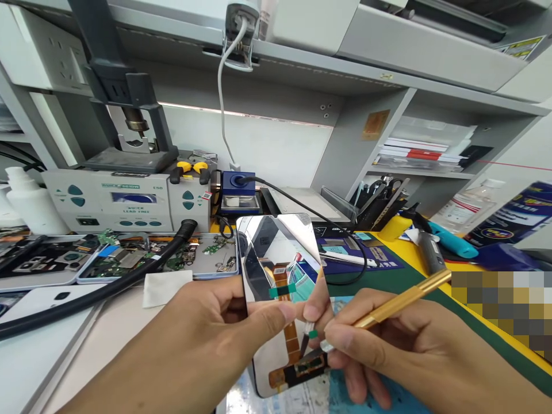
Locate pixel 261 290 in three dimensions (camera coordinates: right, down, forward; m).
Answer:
(-0.012, 0.089, 0.147)

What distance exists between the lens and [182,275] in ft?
0.70

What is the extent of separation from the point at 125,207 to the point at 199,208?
9.7cm

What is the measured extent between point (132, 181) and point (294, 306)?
258mm

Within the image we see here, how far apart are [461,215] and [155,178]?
63.4cm

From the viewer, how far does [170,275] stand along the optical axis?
0.676ft

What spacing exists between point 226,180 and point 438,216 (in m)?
0.55

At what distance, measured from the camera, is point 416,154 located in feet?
1.24

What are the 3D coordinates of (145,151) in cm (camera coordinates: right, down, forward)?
(-19.5, -10.9, 26.2)

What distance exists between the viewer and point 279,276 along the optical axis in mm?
149

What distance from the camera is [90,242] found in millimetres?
246

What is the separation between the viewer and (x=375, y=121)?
35.0 centimetres

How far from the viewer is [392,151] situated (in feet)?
1.20

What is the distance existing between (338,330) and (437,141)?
474 mm

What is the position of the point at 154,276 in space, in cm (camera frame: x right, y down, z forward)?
(-13.7, 10.4, 19.9)

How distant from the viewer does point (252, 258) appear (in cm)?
14.8

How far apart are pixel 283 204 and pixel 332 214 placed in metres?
0.10

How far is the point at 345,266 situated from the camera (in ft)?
0.97
